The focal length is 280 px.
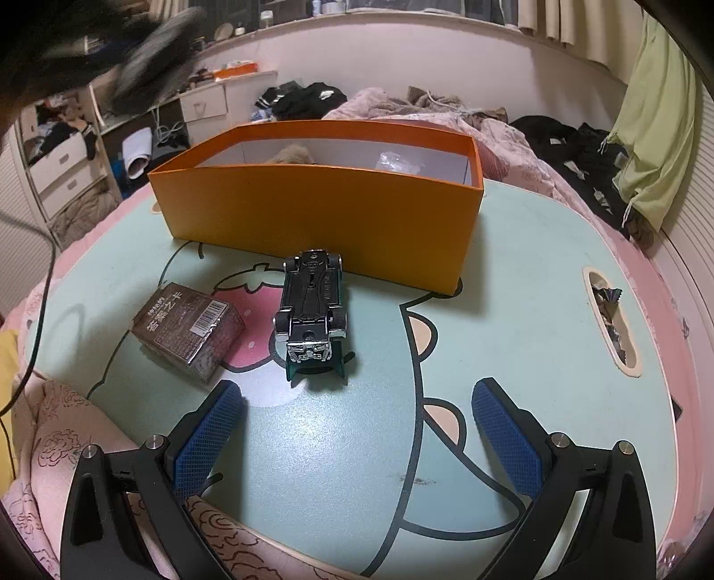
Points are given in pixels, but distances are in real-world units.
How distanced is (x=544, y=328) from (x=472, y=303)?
0.155 ft

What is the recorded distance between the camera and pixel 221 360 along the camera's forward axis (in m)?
0.121

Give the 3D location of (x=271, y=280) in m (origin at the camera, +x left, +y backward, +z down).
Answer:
(0.049, -0.156, -0.016)

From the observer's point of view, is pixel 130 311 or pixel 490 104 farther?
pixel 490 104

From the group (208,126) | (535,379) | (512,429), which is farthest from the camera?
(208,126)

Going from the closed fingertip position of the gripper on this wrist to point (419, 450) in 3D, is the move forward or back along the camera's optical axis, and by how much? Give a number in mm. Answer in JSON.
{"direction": "back", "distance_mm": 31}

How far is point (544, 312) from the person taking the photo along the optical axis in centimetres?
14.2

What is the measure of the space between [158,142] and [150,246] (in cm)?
175.4

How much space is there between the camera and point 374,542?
74mm

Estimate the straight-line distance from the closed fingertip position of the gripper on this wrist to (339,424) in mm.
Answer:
28

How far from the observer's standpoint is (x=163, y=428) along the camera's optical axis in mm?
96

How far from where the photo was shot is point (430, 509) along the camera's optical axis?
0.082 meters

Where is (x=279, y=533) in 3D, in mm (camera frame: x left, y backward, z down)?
(29, -75, 83)

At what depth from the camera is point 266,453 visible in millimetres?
95

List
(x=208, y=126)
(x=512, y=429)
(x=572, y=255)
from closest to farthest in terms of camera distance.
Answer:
(x=512, y=429) → (x=572, y=255) → (x=208, y=126)

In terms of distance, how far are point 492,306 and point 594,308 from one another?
91mm

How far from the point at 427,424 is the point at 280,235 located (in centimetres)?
12.7

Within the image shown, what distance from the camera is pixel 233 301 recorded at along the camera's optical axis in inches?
5.70

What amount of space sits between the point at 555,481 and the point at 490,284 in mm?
128

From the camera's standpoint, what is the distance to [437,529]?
76 mm

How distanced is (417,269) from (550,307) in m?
0.091

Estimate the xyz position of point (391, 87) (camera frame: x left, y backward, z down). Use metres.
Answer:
(-0.160, -1.016, -1.048)

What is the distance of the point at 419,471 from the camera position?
9.2 cm

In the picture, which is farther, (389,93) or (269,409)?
(389,93)

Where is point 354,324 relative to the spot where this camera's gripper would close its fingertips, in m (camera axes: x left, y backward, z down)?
(0.002, -0.007, -0.028)

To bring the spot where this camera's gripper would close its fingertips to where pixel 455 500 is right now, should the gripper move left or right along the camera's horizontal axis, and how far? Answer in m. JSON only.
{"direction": "right", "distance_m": 0.036}

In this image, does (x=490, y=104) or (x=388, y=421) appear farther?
(x=490, y=104)
